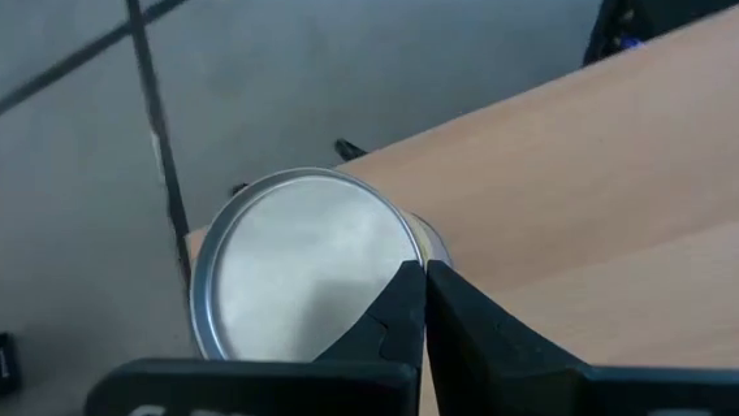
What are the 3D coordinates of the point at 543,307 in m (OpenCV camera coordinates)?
(0.098, 0.056, 0.234)

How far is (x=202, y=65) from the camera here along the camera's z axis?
61.10 inches

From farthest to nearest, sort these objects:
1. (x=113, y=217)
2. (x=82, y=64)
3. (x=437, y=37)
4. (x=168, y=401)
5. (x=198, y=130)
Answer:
(x=82, y=64) → (x=113, y=217) → (x=198, y=130) → (x=437, y=37) → (x=168, y=401)

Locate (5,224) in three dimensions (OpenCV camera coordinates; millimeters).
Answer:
(-1553, 69, 1829)

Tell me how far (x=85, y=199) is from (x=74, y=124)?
0.325 m

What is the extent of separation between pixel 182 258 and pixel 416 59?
1055 mm

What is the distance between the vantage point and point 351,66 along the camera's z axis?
4.411 feet

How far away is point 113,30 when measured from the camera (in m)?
1.718

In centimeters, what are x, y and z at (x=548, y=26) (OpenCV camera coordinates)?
(50.0, -50.7, 115.1)

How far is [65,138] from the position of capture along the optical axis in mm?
1755

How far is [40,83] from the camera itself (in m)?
1.833

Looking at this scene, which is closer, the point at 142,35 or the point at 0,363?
the point at 142,35

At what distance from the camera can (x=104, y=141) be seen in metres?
1.685

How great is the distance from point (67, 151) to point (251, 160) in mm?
895

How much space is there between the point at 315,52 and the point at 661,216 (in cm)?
133.0

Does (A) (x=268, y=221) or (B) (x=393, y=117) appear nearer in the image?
(A) (x=268, y=221)

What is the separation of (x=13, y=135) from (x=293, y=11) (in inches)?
55.04

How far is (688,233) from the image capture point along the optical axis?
0.213 metres

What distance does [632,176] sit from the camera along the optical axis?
22.5 cm

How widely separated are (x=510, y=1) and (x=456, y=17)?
15.9cm

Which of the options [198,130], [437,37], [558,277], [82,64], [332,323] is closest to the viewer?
[332,323]

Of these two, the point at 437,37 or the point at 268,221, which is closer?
the point at 268,221

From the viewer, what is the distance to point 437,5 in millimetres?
1268
